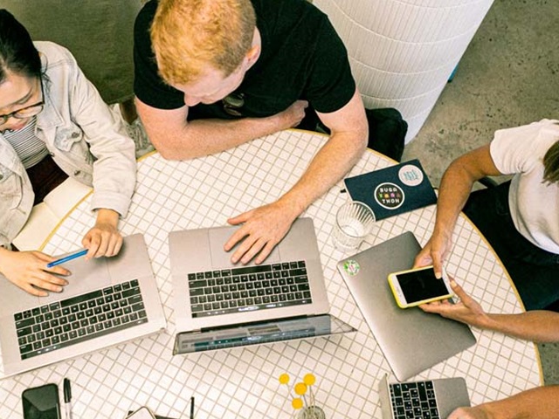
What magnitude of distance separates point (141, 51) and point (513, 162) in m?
1.00

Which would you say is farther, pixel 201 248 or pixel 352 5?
pixel 352 5

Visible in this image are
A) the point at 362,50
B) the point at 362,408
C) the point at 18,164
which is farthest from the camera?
the point at 362,50

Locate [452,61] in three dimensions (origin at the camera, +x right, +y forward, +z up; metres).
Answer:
(0.59, 1.95, 0.51)

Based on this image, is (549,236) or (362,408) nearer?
(362,408)

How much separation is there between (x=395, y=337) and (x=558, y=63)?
2083 mm

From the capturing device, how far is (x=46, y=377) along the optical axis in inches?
49.9

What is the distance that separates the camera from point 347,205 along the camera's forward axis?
1478 mm

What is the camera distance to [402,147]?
1.89 metres

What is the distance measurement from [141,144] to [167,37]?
68 cm

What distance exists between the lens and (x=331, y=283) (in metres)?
1.41

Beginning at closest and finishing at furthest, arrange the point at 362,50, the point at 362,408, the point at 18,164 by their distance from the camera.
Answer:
the point at 362,408, the point at 18,164, the point at 362,50

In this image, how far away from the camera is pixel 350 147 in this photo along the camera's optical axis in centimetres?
154

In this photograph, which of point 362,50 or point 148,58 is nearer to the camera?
point 148,58

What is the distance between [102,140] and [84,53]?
282 mm

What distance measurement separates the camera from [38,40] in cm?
153

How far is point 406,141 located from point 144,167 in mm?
1380

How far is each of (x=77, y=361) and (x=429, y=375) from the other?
2.69ft

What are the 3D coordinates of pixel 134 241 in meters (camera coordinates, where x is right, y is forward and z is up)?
(-0.36, 1.40, -0.08)

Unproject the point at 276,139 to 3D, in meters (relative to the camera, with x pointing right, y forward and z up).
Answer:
(-0.01, 1.60, 0.20)

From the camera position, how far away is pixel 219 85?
1289mm

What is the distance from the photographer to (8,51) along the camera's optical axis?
3.95ft

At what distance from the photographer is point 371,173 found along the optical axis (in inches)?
60.9
